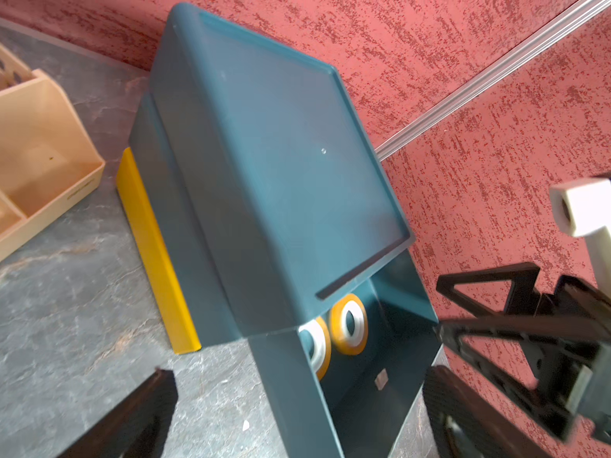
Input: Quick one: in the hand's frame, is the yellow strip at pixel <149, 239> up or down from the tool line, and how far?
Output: 0.038 m down
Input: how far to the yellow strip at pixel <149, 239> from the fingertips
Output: About 0.232 m
